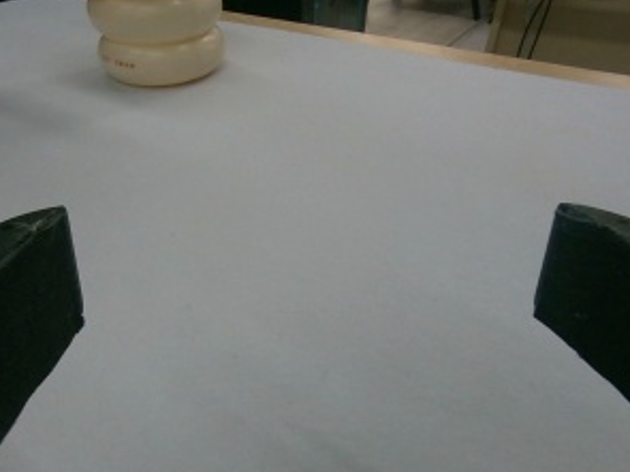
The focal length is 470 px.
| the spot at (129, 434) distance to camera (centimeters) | 14.0 |
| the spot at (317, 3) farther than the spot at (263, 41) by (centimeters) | 125.7 |
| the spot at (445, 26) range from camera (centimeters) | 299.6 |
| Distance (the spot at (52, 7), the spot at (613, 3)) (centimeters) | 134.5 |
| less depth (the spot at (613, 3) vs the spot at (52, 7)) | spot at (52, 7) |
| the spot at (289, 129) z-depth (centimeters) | 30.2 |
